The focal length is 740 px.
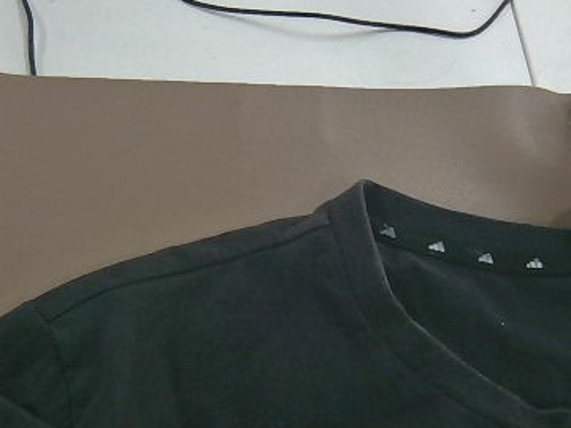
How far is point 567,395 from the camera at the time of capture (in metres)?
0.273

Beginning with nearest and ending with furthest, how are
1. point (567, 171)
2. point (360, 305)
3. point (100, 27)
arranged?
point (360, 305)
point (567, 171)
point (100, 27)

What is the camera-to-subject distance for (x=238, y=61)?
0.505 metres

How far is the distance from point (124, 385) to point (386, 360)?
0.311 feet

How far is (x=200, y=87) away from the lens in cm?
34.6

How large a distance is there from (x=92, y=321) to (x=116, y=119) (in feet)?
0.339

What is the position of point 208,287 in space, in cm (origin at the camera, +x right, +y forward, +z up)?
(-2.9, 28.2, -2.8)

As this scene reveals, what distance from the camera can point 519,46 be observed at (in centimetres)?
53.6

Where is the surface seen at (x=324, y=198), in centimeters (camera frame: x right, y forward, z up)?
(1.7, 31.8, 0.6)

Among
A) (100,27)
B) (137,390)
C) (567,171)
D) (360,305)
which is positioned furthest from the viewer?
(100,27)

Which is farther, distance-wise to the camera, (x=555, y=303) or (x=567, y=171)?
(x=567, y=171)

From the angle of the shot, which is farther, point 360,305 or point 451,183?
point 451,183

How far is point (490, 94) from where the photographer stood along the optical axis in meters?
0.354

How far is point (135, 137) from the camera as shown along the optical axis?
32.7 centimetres

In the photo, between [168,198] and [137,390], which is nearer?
[137,390]

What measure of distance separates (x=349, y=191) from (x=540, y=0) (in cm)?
34.4

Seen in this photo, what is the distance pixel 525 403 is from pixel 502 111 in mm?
143

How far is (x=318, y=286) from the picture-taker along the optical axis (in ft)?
0.936

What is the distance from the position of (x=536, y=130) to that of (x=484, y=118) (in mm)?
25

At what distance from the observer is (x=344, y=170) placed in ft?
1.072

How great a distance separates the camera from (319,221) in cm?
29.9

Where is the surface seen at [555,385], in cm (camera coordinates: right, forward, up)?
(10.2, 27.5, -6.5)

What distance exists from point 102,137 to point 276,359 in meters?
0.129
